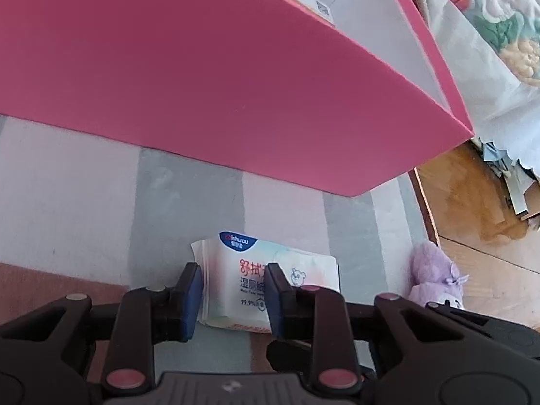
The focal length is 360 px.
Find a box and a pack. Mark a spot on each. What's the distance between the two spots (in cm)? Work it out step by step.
Box: at (148, 51), depth ≈ 12.1 cm
Pack: at (250, 283), depth ≈ 14.8 cm
Gap across the image ≈ 9.6 cm
Depth gap = 14.8 − 12.1 = 2.7 cm
Distance = √(gap across the image² + depth gap²) = √(9.6² + 2.7²) = 10.0 cm
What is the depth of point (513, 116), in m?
0.472
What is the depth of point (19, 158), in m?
0.142
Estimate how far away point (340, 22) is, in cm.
30.4
